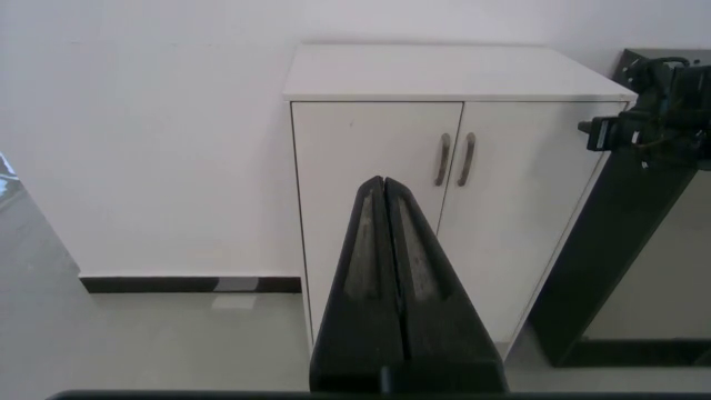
the cabinet seen at x=444, y=72 depth (from camera) = 594 mm
